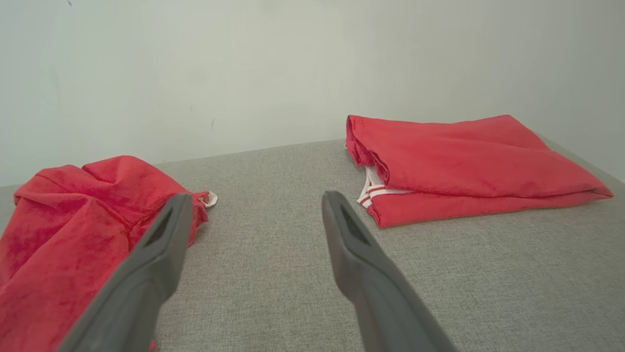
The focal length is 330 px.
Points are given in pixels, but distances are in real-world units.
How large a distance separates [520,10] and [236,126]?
52.9 cm

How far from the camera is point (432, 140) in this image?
1.234ft

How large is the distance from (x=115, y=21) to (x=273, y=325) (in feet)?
1.869

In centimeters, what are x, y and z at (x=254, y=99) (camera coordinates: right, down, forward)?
(-11.0, -14.4, 61.3)

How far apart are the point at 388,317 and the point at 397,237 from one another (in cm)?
22.8

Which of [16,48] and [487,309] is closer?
[487,309]

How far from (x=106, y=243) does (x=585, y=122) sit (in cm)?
85.3

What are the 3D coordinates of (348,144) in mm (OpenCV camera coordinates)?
(44, -39, 419)

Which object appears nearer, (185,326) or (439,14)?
(185,326)

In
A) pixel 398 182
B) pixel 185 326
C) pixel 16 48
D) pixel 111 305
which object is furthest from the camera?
pixel 16 48

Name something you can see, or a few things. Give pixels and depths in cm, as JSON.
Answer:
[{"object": "folded garment", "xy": [460, 165], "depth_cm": 33.7}]

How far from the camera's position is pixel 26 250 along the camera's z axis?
192mm

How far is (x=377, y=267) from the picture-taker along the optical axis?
8.0 centimetres

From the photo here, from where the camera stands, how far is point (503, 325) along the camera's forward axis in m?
0.219

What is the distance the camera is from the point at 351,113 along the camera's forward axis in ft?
2.114

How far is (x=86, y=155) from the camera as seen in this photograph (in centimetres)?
62.2

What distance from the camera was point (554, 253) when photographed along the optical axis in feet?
0.884

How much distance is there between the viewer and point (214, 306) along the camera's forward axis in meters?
0.234
